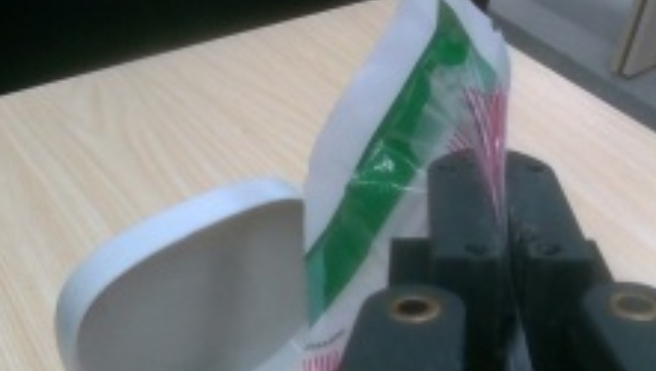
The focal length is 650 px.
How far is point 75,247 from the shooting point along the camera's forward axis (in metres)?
0.395

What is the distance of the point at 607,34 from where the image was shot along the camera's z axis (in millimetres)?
1992

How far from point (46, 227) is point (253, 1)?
788mm

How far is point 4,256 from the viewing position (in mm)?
390

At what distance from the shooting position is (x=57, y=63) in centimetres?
95.9

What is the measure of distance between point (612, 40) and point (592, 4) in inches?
9.57

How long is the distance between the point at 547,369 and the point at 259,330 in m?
0.135

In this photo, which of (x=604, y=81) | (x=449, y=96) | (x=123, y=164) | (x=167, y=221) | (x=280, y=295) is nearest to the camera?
(x=449, y=96)

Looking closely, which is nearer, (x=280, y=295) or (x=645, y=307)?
(x=645, y=307)

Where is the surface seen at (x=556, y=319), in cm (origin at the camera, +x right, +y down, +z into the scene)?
(2.8, 1.6, 7.7)

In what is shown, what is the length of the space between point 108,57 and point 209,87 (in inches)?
21.57

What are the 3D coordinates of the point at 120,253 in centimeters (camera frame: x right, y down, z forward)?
(-4.5, 1.5, 15.3)

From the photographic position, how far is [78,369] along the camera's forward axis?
0.158 meters

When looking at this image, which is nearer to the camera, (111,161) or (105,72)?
(111,161)

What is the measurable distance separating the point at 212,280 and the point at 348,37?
1.464ft

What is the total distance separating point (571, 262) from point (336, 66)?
48.6 cm

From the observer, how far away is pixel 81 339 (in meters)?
0.153

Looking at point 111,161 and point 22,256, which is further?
point 111,161

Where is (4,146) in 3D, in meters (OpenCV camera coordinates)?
(-0.211, -0.026, 0.461)

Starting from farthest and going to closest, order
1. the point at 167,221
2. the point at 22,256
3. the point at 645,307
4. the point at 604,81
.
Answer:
the point at 604,81, the point at 22,256, the point at 167,221, the point at 645,307

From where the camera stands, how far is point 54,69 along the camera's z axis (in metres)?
0.963

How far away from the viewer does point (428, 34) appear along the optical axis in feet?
0.420

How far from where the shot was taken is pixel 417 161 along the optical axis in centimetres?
12.9
